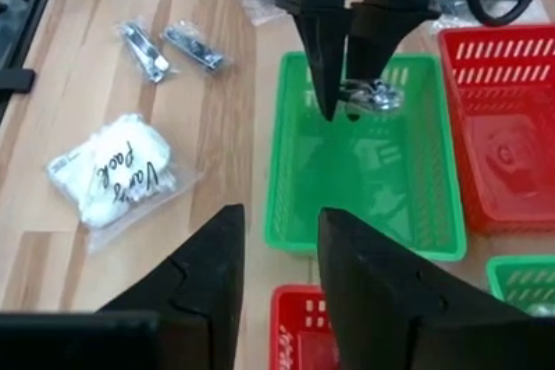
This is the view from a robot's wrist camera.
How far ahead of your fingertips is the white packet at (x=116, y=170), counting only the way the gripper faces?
21.6 centimetres
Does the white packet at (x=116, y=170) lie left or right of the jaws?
left
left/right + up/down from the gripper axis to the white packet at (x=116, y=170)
10.3 centimetres to the left, 8.3 centimetres down
